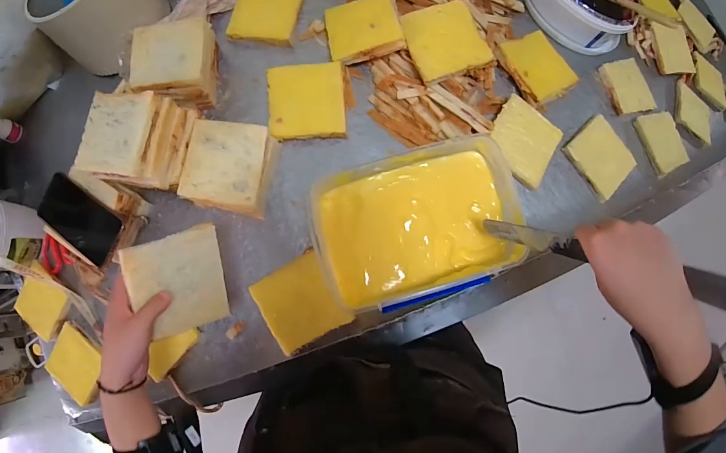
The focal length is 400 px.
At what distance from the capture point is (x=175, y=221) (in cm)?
54.3

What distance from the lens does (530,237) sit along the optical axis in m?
0.418

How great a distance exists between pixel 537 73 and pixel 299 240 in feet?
1.473

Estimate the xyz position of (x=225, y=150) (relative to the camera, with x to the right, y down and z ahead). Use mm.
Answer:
(-174, -101, 485)

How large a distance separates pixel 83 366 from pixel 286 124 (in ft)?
1.572

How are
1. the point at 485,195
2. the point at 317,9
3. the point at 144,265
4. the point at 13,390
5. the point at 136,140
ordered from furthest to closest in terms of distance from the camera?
the point at 13,390
the point at 317,9
the point at 485,195
the point at 136,140
the point at 144,265

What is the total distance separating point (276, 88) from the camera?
537 millimetres

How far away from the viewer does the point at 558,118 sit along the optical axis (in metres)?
0.572

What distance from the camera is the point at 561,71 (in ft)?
1.818

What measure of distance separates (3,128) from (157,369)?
544mm

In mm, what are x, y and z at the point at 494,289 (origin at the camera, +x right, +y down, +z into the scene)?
(185, 85, 531)

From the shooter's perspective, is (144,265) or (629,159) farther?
(629,159)

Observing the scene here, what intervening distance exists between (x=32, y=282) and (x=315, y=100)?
1.770ft

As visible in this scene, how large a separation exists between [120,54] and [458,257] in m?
0.581

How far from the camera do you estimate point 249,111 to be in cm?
56.2

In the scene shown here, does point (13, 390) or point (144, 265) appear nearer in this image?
point (144, 265)

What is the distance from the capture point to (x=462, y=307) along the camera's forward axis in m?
0.534

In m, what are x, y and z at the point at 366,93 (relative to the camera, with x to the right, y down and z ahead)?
(0.008, -0.197, 0.567)

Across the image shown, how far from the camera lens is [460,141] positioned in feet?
1.595

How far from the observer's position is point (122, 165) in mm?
414

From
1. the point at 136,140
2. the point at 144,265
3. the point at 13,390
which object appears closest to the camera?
the point at 144,265

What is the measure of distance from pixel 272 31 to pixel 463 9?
0.292 meters
